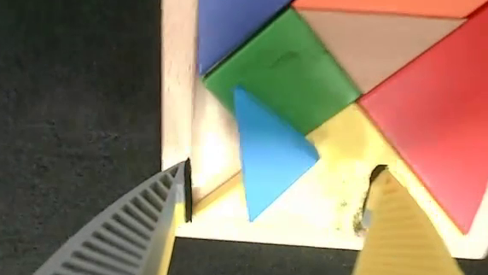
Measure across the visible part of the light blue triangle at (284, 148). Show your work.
Real size ≈ 2.3 cm
Edge pixels: (240, 154), (312, 145)
Size in pixels = √((312 − 240)² + (154 − 145)²) = 73 px
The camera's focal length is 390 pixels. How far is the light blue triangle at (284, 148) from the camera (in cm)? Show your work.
Depth = focal length × real size ÷ size in pixels = 390 × 2.3 ÷ 73 = 12.3 cm
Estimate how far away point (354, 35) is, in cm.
11.2
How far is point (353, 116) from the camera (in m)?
0.122
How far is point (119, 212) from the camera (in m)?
0.099
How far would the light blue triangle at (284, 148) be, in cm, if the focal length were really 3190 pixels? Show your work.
Depth = focal length × real size ÷ size in pixels = 3190 × 2.3 ÷ 73 = 100.5 cm
